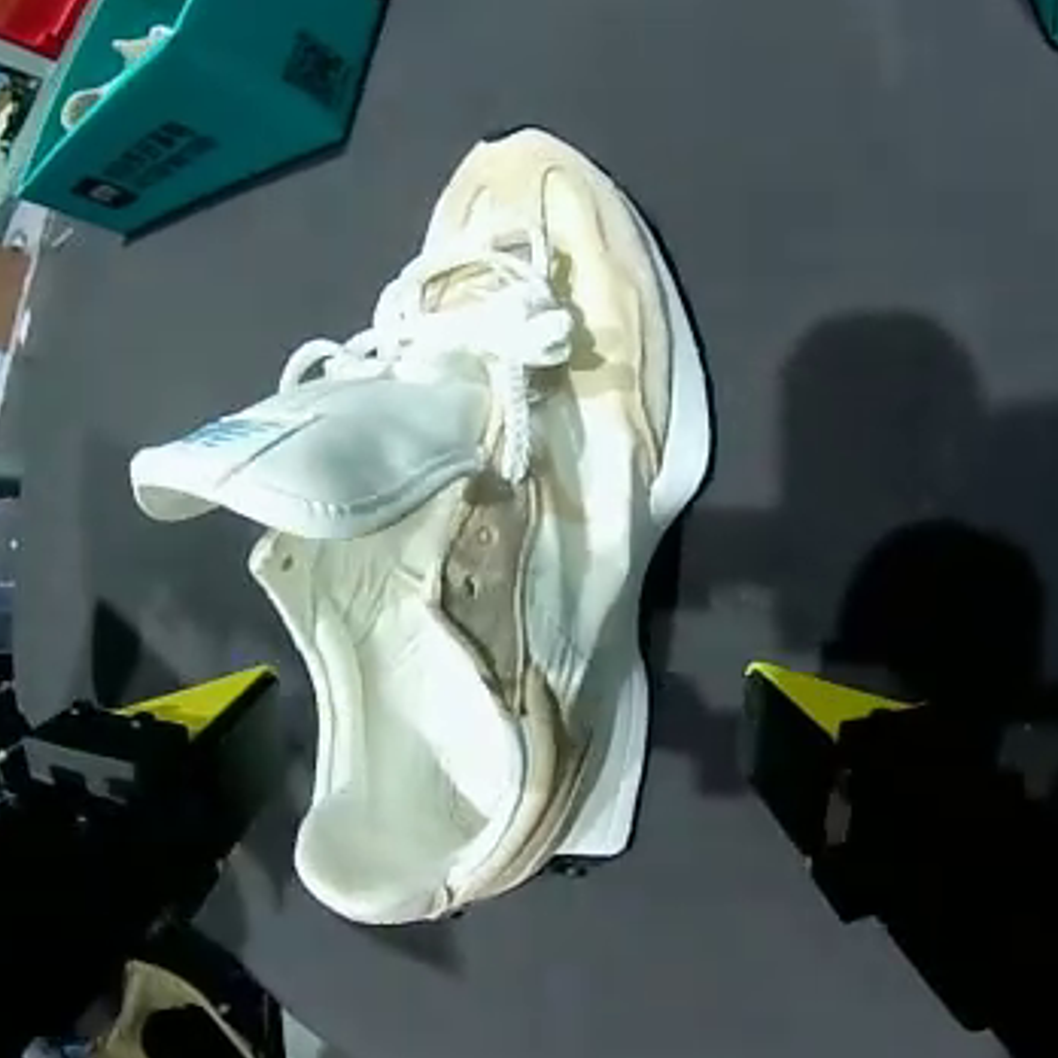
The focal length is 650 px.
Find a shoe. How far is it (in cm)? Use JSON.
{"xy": [469, 475], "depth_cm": 15.9}
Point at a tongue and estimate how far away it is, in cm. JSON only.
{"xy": [326, 460], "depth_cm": 13.0}
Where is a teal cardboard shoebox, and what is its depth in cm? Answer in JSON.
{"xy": [244, 7], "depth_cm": 28.9}
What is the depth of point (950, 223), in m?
0.185
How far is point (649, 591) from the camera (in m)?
0.235
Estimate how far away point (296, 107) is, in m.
0.344
